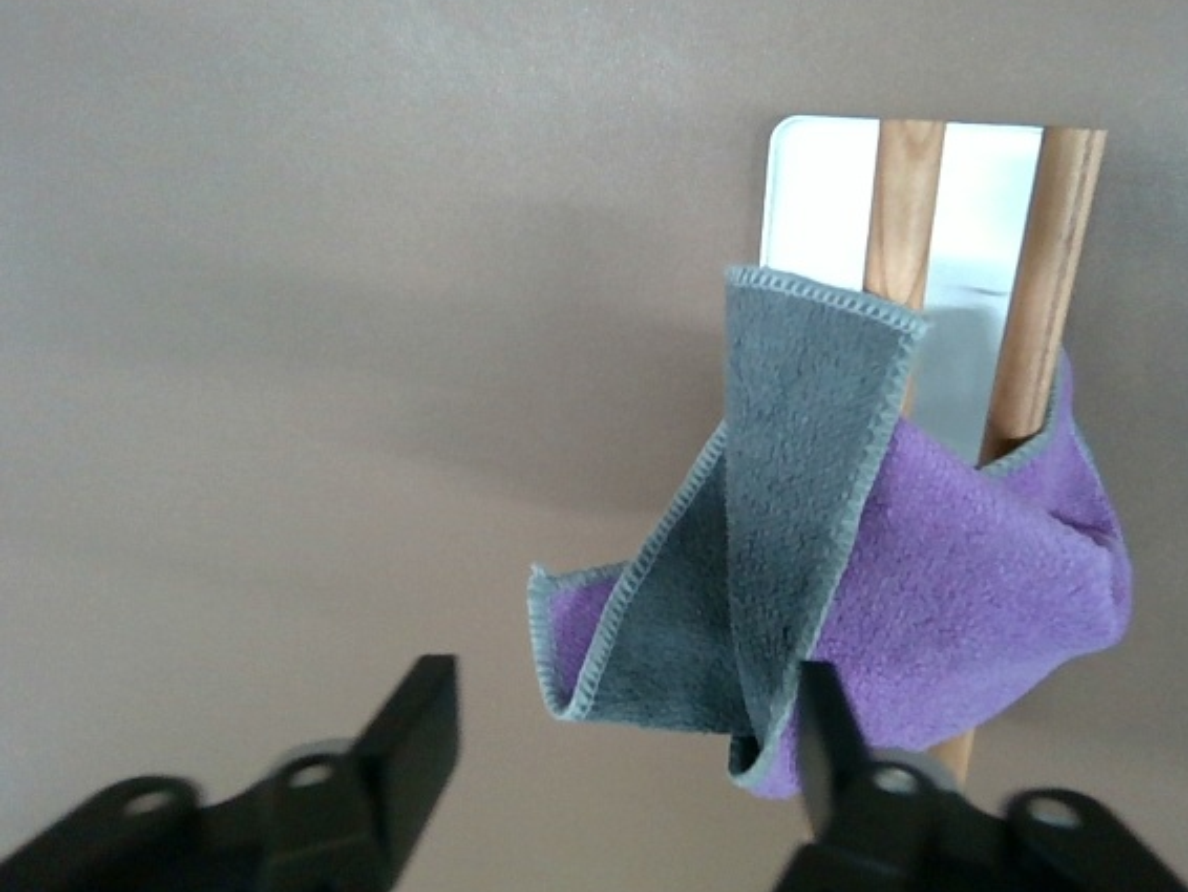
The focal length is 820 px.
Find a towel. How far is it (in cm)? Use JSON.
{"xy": [823, 534], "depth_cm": 18.4}
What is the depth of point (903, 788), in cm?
11.2
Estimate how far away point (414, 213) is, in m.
0.333
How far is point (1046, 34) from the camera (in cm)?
28.0
